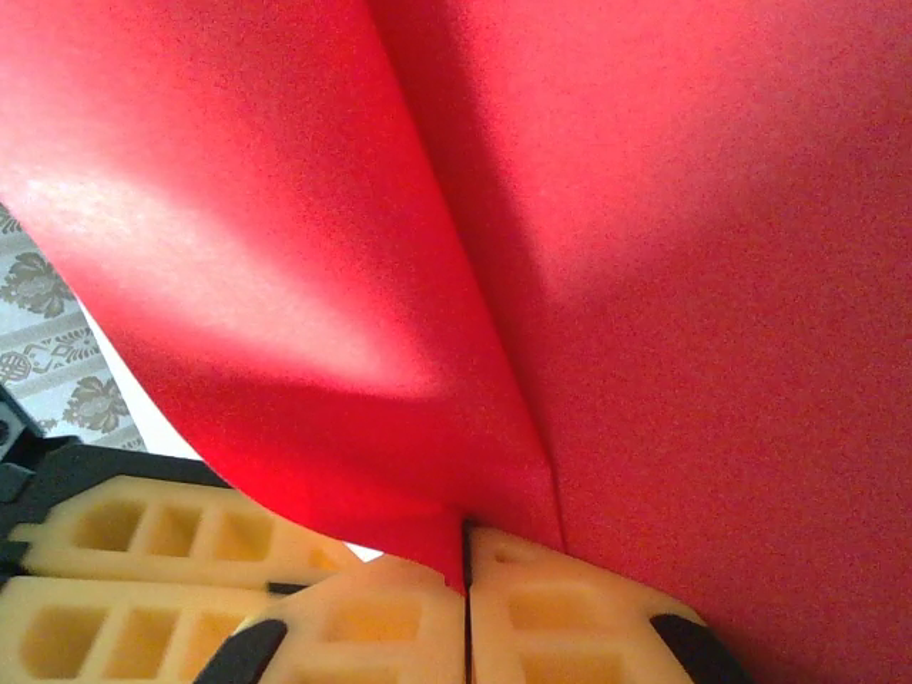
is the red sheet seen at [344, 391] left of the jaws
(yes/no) Yes
